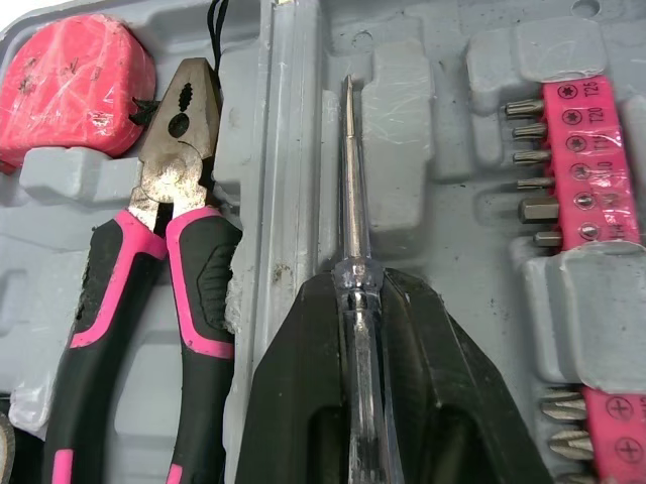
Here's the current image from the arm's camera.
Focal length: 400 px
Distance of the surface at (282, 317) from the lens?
In camera coordinates, the surface at (282, 317) has a depth of 0.100 meters.
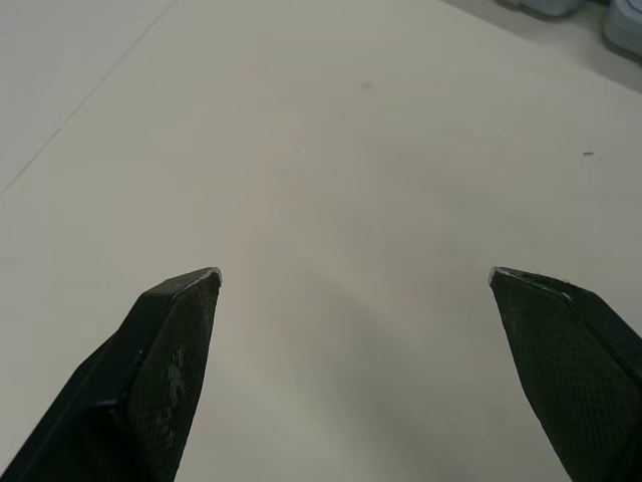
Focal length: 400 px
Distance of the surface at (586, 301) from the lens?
In camera coordinates, the surface at (586, 301) has a depth of 0.071 meters.
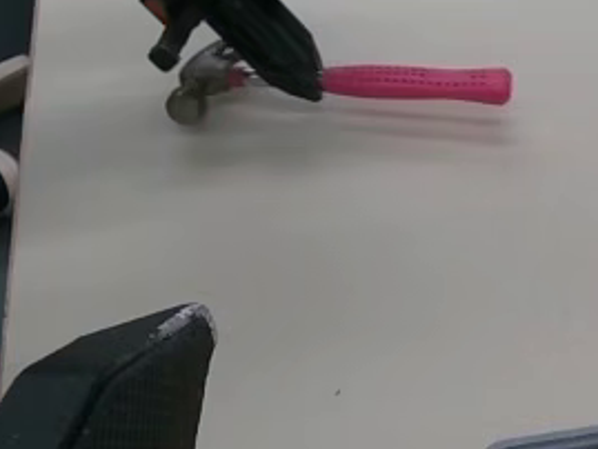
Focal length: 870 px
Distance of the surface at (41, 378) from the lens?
In camera coordinates, the surface at (41, 378) has a depth of 0.076 meters.
